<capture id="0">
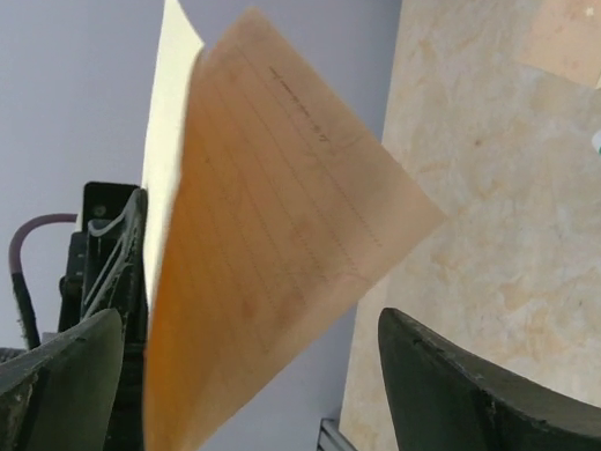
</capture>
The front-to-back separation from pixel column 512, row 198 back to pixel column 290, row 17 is 32.8cm.
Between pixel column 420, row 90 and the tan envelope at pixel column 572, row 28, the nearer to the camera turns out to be the tan envelope at pixel column 572, row 28.
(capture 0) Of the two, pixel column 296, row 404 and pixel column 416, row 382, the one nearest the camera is pixel column 416, row 382.
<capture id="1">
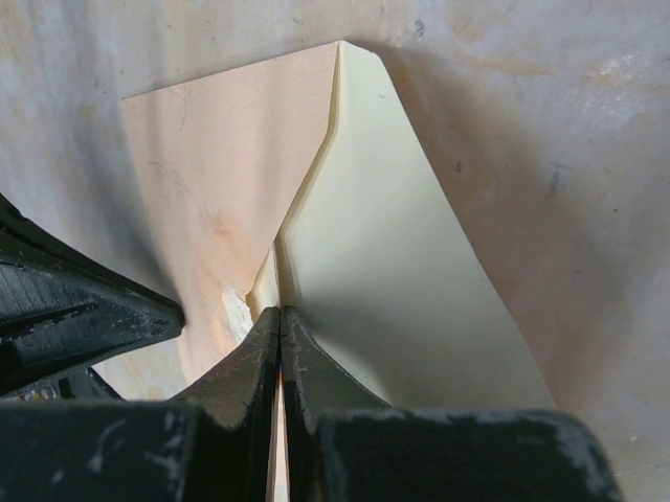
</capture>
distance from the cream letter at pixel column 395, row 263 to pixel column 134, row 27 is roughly 12.6cm
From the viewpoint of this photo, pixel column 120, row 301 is 17.5cm away.
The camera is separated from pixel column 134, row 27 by 15.5cm.
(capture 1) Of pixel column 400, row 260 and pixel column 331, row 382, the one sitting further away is pixel column 400, row 260.
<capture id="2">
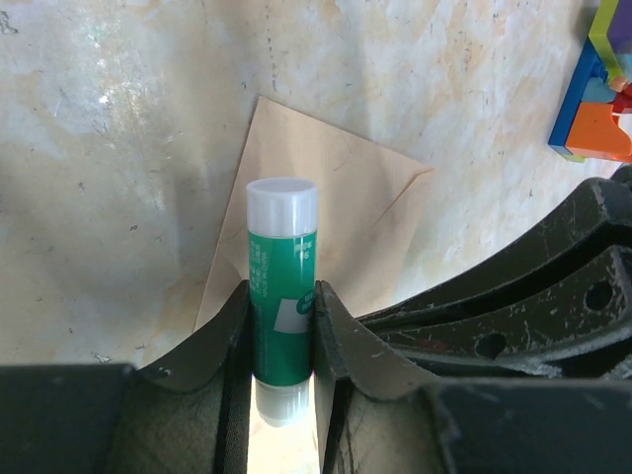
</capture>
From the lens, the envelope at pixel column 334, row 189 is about 16.8cm away.
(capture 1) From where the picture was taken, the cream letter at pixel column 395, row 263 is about 11.5cm away.
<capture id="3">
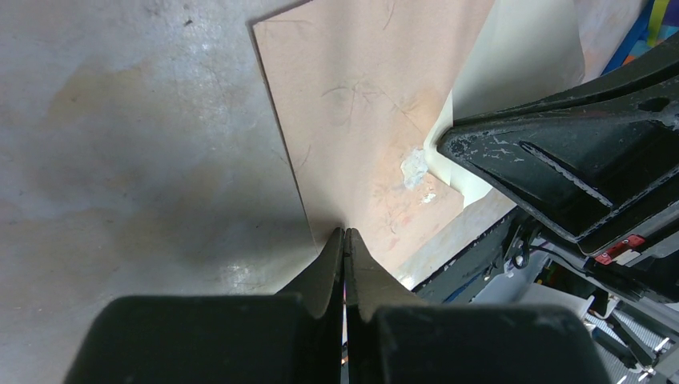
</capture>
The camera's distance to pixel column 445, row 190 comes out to 20.0cm.
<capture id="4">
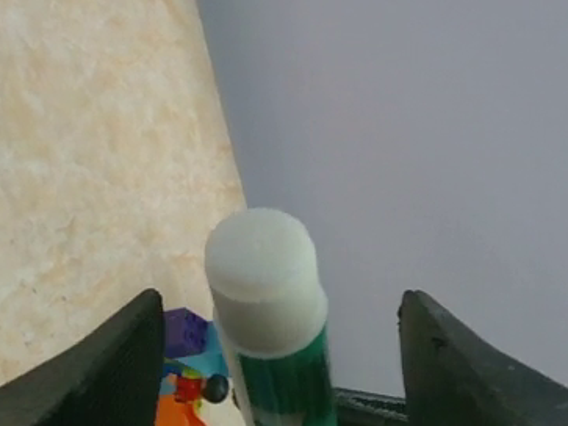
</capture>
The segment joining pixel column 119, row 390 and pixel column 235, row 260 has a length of 2.7cm.
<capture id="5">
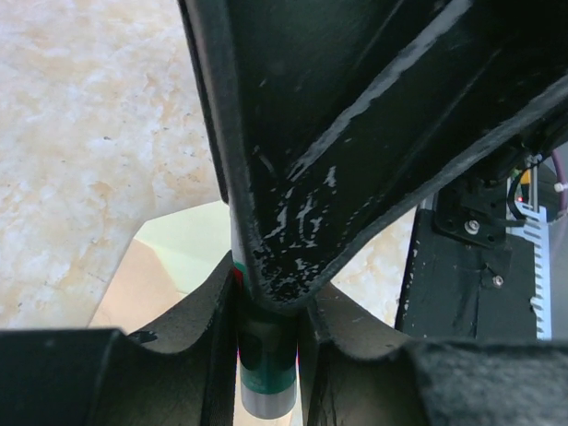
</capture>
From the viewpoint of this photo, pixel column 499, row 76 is 6.1cm away.
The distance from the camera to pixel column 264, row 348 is 12.0cm.
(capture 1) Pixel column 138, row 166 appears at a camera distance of 18.1cm.
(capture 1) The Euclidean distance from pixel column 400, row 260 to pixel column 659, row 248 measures 5.1cm.
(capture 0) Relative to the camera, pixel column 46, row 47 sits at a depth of 68.9cm.
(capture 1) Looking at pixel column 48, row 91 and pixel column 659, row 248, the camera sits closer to pixel column 659, row 248.
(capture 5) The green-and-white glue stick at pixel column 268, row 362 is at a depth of 12.4cm.
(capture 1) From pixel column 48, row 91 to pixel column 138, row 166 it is 8.2cm.
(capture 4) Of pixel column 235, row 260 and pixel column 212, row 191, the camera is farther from pixel column 212, row 191.
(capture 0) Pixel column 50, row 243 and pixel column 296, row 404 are 44.6cm apart.
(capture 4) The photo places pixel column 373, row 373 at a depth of 83.2cm.
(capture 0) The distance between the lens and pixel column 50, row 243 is 68.4cm.
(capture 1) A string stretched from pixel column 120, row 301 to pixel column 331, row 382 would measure 12.3cm.
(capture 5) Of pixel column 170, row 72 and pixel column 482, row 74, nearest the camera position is pixel column 482, row 74.
